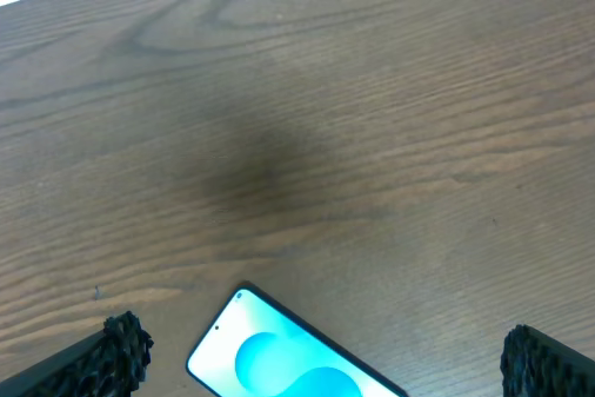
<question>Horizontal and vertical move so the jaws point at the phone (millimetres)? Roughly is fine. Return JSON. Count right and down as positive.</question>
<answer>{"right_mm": -29, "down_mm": 153}</answer>
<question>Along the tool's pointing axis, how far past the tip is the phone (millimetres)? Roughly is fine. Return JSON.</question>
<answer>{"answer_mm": 124}</answer>
